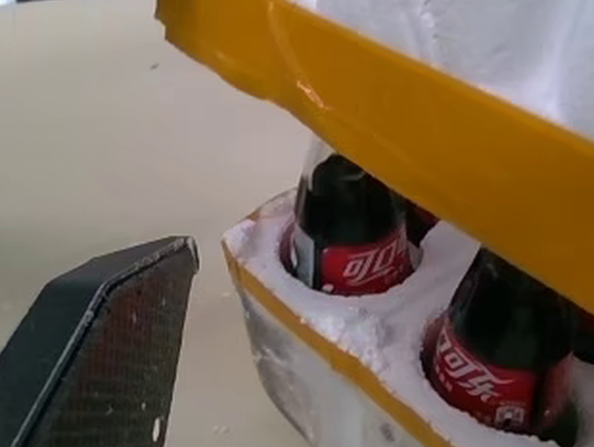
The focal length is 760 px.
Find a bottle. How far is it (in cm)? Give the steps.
Position in the image: (347, 244)
Edge pixels: (296, 210), (407, 240)
Size in the image = √((407 - 296)² + (240 - 210)²) = 115 px
Physical size ≈ 5.0 cm
Depth = focal length · physical size / size in the image = 760 · 5.0 / 115 = 33.0 cm
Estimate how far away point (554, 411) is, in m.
0.281
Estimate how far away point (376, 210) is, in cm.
31.3
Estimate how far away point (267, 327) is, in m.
0.334
